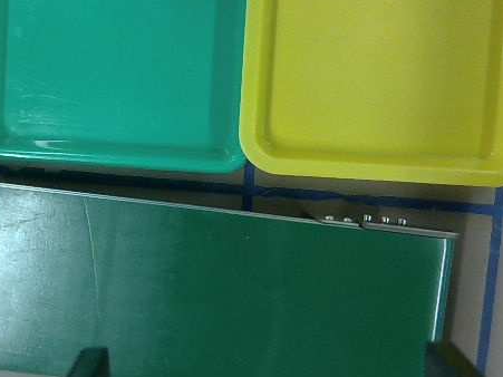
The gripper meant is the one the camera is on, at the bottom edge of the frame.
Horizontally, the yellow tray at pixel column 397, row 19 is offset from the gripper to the right.
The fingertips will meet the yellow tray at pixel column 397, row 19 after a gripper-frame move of 0.147 m to the right, 0.168 m up and 0.335 m forward.
